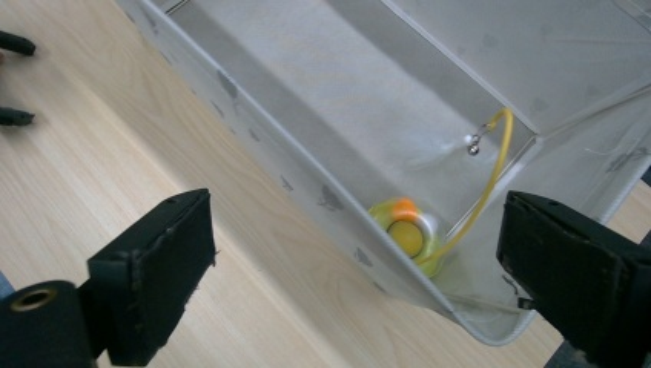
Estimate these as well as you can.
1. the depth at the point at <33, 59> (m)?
About 0.422m.
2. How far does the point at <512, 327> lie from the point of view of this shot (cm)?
The point at <512, 327> sits about 17.5cm away.
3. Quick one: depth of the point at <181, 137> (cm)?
39.9cm from the camera.
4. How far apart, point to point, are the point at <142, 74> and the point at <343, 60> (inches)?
That's roughly 10.0in.
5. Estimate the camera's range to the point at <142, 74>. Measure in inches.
Roughly 16.4in from the viewpoint.
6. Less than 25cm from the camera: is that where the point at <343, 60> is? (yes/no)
no
